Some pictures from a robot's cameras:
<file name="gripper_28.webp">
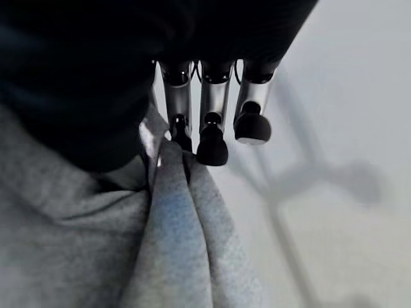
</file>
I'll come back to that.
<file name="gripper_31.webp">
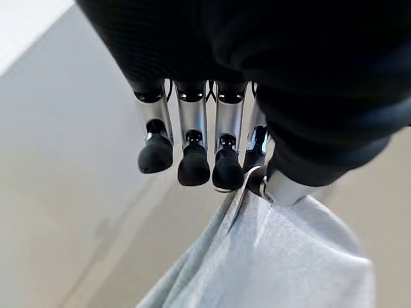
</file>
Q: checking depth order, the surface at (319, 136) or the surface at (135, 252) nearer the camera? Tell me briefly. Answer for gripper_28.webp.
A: That would be the surface at (135, 252).
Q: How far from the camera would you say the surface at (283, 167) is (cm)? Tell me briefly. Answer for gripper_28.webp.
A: It's about 42.4 cm away.
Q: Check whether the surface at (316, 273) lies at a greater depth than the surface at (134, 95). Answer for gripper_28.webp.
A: Yes
